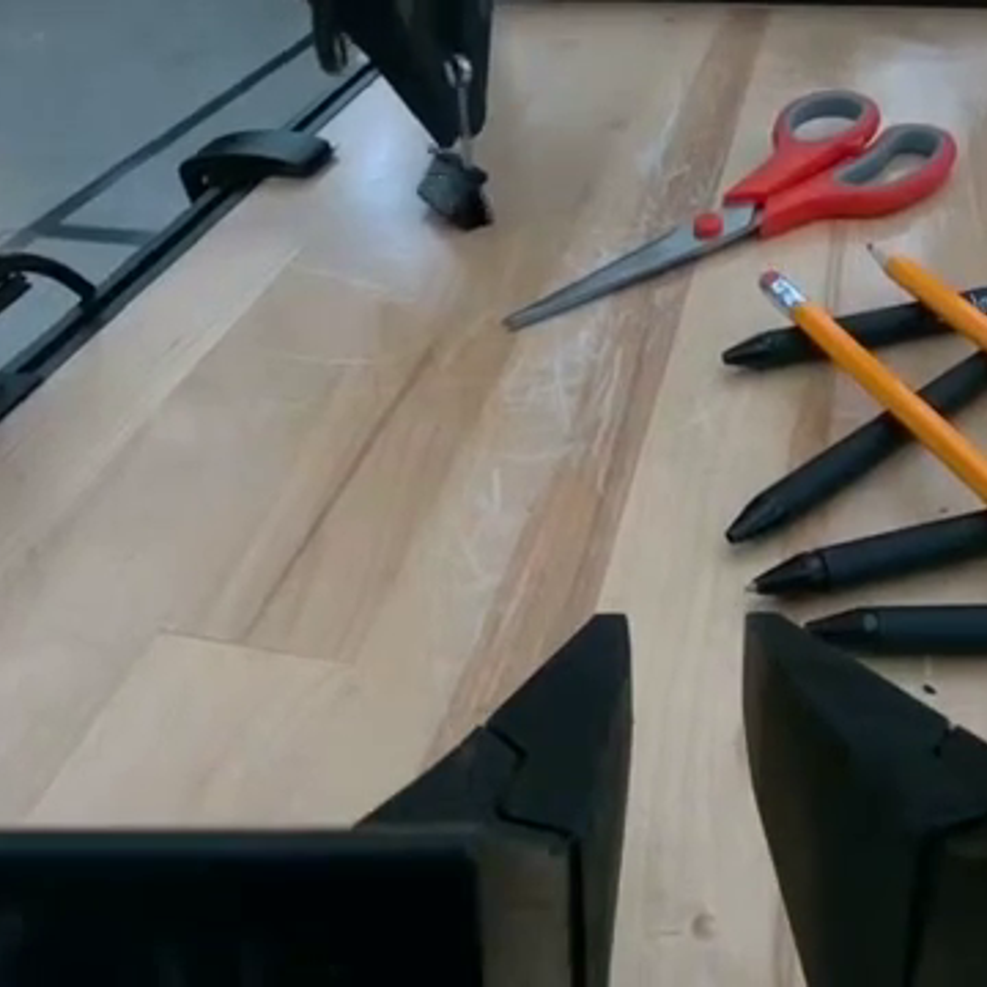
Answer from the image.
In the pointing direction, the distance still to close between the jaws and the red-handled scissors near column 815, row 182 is 23.5 centimeters.
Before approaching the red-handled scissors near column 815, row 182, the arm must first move 6.6 centimeters to the right and 5.1 centimeters up.
